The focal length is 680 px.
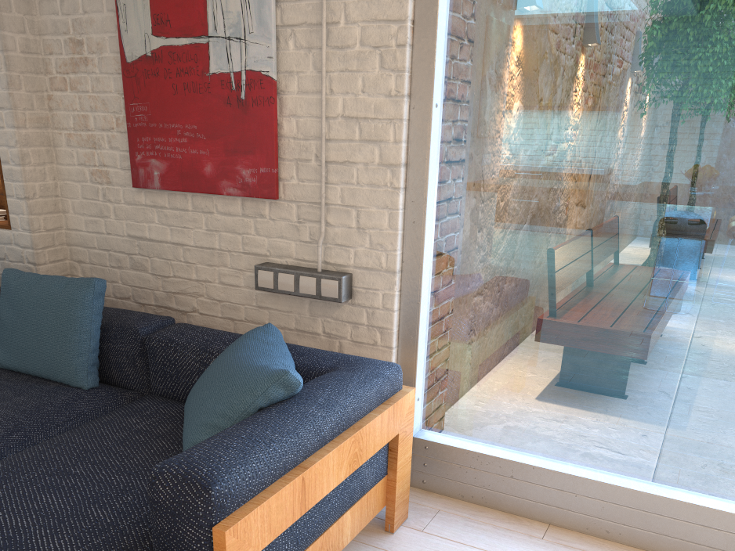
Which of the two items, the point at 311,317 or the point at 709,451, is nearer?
the point at 709,451

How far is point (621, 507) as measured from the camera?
7.66 ft

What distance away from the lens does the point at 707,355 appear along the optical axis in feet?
7.23

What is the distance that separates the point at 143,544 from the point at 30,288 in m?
1.44

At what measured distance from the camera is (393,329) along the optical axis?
2603 mm

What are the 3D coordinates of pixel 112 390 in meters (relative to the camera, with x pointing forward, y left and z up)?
(2.59, 0.99, -0.44)

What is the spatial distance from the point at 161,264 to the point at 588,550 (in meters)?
2.13

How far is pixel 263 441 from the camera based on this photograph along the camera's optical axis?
1.68 meters

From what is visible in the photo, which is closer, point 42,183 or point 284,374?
point 284,374

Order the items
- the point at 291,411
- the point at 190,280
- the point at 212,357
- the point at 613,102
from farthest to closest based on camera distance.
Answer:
the point at 190,280
the point at 212,357
the point at 613,102
the point at 291,411

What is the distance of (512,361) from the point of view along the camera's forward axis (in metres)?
2.51

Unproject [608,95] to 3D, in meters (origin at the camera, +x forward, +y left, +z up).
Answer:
(2.24, -0.74, 0.54)

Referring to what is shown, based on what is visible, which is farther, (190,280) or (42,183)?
(42,183)

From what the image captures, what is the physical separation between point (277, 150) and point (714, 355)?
5.55 feet

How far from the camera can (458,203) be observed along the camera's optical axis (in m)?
2.51

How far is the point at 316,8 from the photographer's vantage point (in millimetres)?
2539

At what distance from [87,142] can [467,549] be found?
2376mm

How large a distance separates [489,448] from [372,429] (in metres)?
0.71

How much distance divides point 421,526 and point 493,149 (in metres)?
1.36

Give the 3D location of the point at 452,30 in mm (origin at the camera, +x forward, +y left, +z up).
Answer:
(2433, -279, 792)

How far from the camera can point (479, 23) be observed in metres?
2.39

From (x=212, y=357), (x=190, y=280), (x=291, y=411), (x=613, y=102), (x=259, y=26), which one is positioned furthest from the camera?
(x=190, y=280)

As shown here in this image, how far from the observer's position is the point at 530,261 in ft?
7.95
